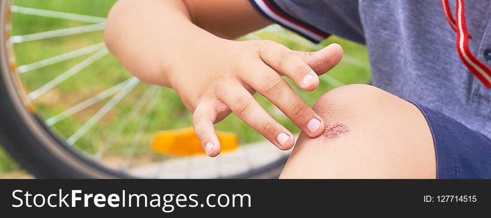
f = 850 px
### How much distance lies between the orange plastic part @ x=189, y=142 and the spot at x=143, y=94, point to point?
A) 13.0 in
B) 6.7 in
B

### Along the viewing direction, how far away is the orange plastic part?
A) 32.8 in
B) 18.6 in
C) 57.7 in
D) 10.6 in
A

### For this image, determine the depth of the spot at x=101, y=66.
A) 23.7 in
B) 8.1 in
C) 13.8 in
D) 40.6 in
D

